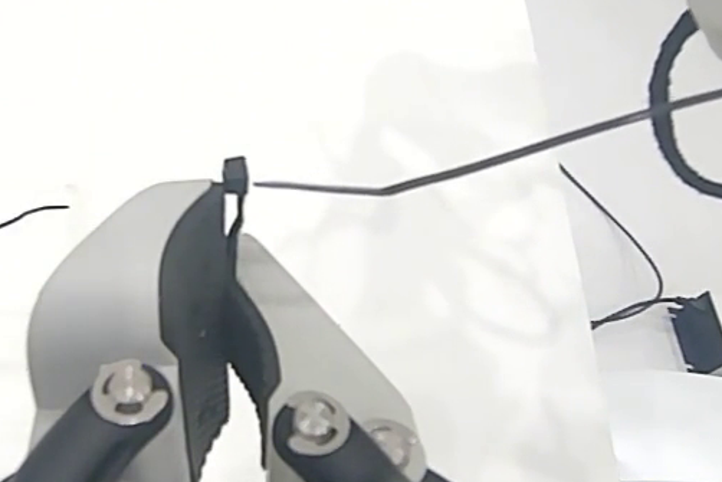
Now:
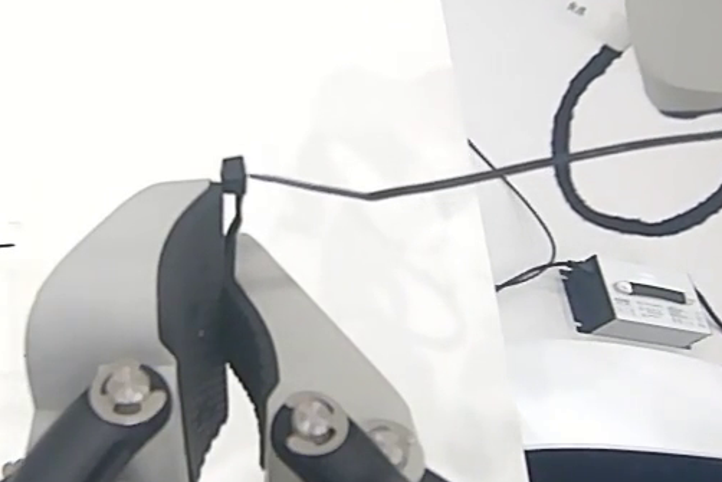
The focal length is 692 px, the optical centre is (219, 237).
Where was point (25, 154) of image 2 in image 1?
[85, 125]
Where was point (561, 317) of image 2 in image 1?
[669, 355]
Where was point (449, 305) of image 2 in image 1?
[531, 295]
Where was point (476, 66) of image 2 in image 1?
[575, 96]
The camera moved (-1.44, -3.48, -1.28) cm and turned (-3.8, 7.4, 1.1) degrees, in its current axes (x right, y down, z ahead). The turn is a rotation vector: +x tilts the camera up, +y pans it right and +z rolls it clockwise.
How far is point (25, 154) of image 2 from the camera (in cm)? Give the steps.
Same point in image 1: (85, 125)
Lens distortion: small
Without the rotation = (85, 125) rotated by (3.8, -7.4, -1.1) degrees = (-16, 76)
Parallax in y = 76 - 154 = -78 px
Pixels from centre = 76 - 237 = -161 px
Depth = (focal length · move down - pixels from centre · move ahead) / parallax = (692 · (-3.48) - (-161) · (-1.28)) / (-78) = (-2408.16 - 206.08) / (-78) = -2614.24 / (-78) = 33.5 cm
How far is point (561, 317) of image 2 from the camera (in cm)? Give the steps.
Same point in image 1: (669, 355)
Lens distortion: too large to triangulate
Depth ≈ 124.1 cm
